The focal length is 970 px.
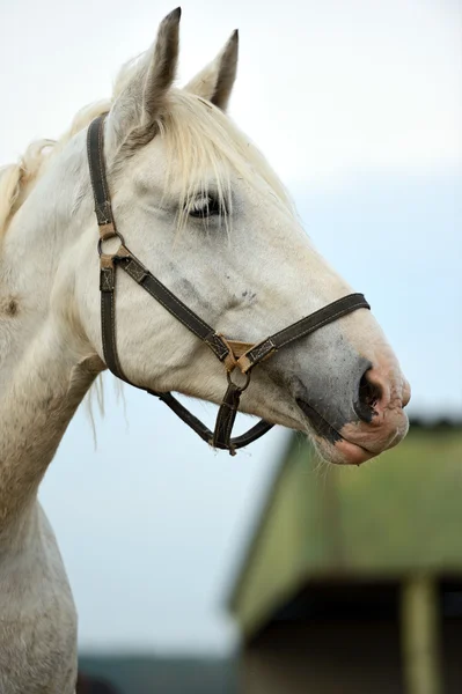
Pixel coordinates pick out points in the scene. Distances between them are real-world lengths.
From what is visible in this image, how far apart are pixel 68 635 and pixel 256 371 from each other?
50.7 inches

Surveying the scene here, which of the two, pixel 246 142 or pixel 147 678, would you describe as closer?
pixel 246 142

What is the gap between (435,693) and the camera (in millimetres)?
11648

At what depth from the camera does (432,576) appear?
12422 mm

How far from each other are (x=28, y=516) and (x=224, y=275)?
1.19m

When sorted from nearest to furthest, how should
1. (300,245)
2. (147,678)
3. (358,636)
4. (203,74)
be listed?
1. (300,245)
2. (203,74)
3. (358,636)
4. (147,678)

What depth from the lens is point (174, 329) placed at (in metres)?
3.25

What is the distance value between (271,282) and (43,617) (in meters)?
1.49

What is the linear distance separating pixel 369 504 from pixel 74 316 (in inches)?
356

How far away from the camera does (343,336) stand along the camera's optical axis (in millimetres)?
2996

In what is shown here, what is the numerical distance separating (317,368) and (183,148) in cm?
90

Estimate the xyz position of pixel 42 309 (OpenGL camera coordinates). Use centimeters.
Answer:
(-68, 14, -354)

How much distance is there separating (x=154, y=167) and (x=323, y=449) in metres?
1.14

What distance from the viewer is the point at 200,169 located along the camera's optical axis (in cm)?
326

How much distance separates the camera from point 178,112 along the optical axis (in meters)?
3.44

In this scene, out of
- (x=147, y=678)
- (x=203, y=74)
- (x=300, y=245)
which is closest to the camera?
(x=300, y=245)

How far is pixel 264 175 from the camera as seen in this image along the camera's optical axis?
134 inches

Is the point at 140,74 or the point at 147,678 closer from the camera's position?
the point at 140,74

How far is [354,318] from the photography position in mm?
3029

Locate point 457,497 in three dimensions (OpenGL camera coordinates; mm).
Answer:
(2810, -1871, -12062)

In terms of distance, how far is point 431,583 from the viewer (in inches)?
496

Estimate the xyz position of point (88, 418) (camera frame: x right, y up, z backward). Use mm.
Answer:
(-575, -288, -3934)

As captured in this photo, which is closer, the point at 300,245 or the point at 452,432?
the point at 300,245
